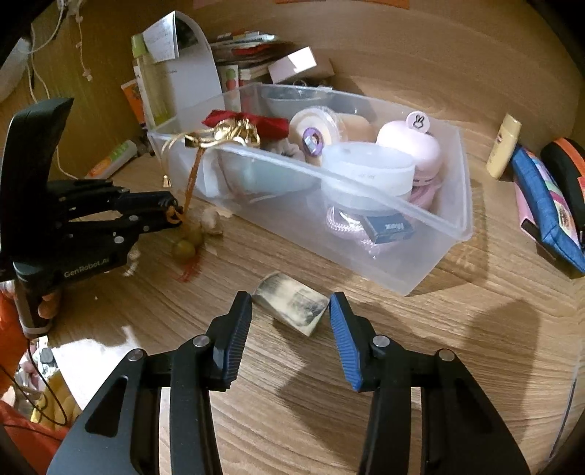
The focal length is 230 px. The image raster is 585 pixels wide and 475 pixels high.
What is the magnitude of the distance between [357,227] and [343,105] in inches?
6.65

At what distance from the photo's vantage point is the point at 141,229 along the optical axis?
13.8cm

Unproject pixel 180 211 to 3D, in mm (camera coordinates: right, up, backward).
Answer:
(-89, 26, -170)

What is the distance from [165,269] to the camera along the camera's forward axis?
0.539 feet

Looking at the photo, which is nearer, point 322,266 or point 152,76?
point 322,266

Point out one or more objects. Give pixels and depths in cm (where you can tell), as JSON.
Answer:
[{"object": "clear plastic bin", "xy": [453, 234]}, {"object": "dirty white eraser", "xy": [293, 307], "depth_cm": 11.8}, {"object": "black-orange case", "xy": [567, 172]}, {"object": "small bottle", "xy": [505, 146]}, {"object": "blue pencil case", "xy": [545, 208]}]

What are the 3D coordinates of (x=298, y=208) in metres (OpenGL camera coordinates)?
(0.006, 0.021, -0.136)

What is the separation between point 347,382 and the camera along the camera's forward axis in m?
0.108

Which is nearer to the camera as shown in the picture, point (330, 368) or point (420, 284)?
point (330, 368)

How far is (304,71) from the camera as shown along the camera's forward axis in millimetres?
235

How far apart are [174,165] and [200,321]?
0.143m

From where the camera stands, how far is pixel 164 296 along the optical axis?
14.9 centimetres

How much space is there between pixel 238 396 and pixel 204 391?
0.211ft

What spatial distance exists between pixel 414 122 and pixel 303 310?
16.4 centimetres

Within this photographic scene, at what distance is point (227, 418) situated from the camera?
9.7 centimetres

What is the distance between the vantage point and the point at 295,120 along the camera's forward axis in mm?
190

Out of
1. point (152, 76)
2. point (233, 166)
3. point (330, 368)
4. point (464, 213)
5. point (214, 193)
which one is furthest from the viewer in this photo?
point (152, 76)

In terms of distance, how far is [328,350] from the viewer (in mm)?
121
